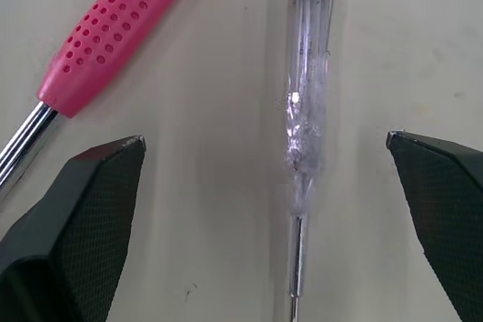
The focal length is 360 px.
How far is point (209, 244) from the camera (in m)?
0.115
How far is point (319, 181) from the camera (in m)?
0.117
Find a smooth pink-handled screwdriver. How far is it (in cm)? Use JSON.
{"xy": [105, 40], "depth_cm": 11.6}
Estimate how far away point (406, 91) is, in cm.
12.5
